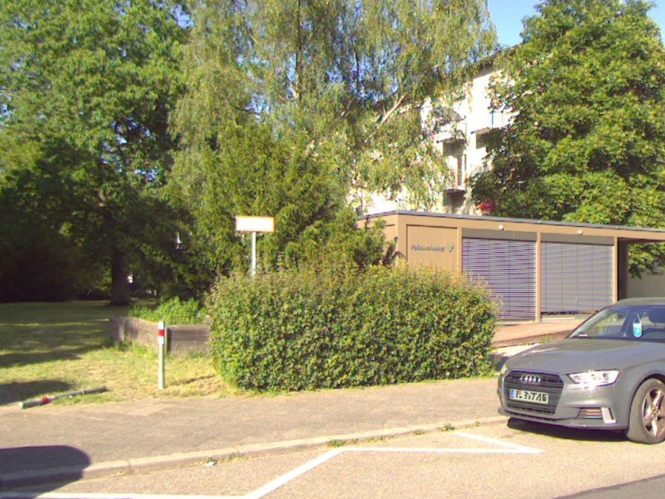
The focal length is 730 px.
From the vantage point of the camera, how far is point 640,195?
92.5 ft

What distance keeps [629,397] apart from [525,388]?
0.98 metres

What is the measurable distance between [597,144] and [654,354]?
69.7ft

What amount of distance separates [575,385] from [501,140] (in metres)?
24.1

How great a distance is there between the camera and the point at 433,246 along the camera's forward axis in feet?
59.4

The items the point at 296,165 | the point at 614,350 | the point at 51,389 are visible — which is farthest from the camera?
the point at 296,165

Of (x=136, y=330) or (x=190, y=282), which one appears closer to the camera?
(x=136, y=330)

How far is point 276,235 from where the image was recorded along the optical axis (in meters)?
16.6

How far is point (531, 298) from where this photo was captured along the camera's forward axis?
19.7 m

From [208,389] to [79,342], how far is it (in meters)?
5.63

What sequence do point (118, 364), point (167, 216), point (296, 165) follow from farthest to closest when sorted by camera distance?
point (167, 216) > point (296, 165) > point (118, 364)

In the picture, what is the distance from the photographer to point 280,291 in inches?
408

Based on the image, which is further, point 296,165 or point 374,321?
point 296,165

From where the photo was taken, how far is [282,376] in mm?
10360

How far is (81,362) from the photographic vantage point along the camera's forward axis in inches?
472

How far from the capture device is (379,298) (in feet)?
36.6

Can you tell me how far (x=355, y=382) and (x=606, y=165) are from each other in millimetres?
20396

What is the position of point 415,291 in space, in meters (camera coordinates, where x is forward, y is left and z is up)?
(11.45, -1.32, -0.63)

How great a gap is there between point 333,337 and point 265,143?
7960 mm

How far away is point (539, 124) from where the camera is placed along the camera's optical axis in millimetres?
30791

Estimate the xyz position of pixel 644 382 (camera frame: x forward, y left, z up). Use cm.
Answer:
(701, -308, -126)

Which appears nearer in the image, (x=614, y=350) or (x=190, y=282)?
(x=614, y=350)

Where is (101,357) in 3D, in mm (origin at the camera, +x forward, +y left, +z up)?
(12415, 3857, -1750)
